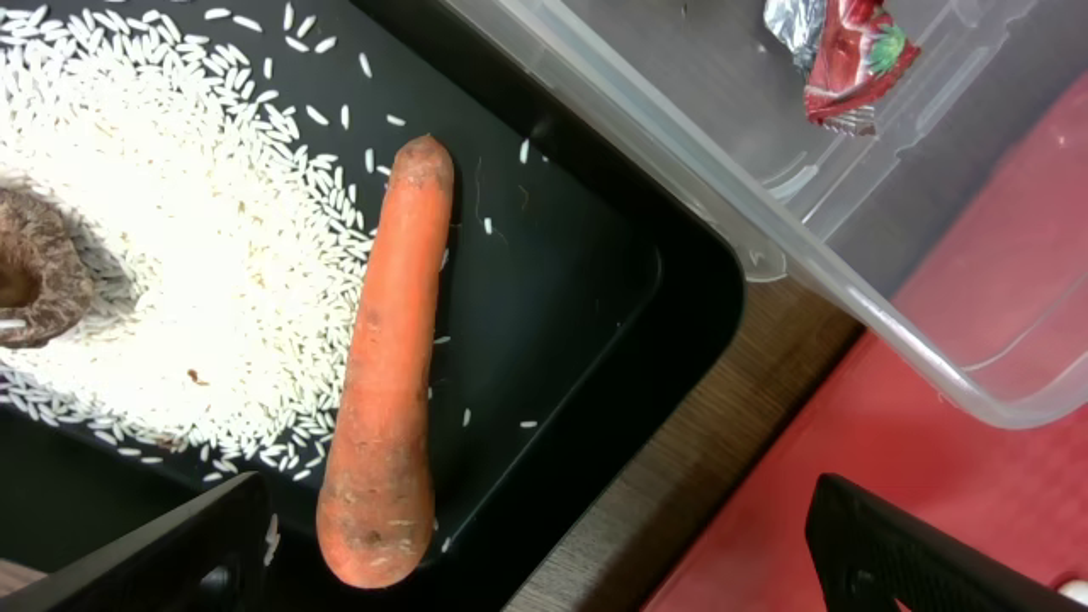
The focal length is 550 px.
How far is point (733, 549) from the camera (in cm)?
25.3
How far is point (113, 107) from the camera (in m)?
0.15
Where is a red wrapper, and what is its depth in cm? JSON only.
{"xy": [867, 53], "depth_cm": 15.7}
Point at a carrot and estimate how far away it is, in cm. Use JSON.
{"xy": [376, 502], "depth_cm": 17.0}
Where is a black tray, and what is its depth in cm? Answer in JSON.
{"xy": [595, 294], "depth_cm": 19.7}
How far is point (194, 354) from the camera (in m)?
0.18
